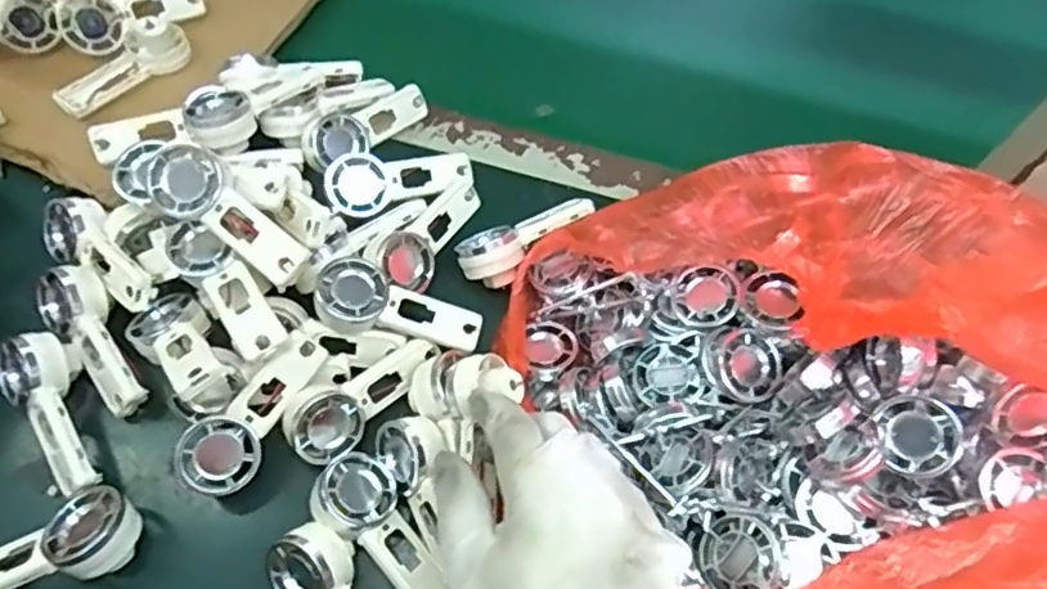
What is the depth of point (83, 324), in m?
0.39
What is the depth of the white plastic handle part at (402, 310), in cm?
40.9
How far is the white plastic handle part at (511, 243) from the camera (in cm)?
44.5
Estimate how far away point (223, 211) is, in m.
0.37
